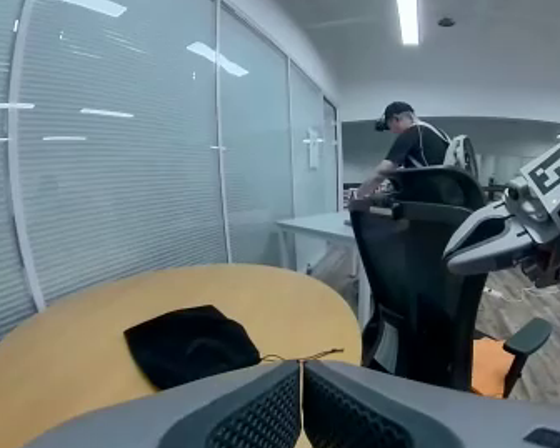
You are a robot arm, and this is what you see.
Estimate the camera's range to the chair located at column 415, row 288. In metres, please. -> Approx. 0.63 m.
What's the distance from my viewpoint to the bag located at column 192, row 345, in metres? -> Approx. 0.49 m.
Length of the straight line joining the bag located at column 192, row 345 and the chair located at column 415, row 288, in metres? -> Approx. 0.59 m.
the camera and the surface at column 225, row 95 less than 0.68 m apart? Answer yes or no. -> No.
